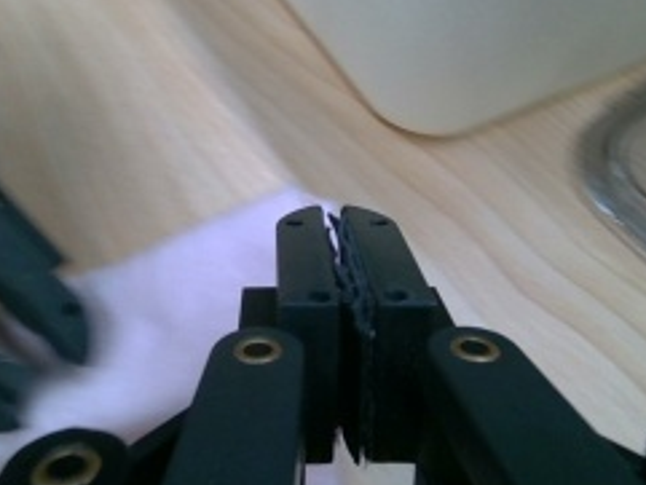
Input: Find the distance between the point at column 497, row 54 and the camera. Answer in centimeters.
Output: Approximately 16.3 centimeters.
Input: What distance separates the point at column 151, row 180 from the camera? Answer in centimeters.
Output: Approximately 17.3 centimeters.
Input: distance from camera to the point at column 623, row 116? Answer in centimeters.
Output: Approximately 21.1 centimeters.
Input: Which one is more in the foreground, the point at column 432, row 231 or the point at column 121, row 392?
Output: The point at column 121, row 392.
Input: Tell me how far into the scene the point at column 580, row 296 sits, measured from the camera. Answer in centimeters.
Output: Approximately 17.4 centimeters.
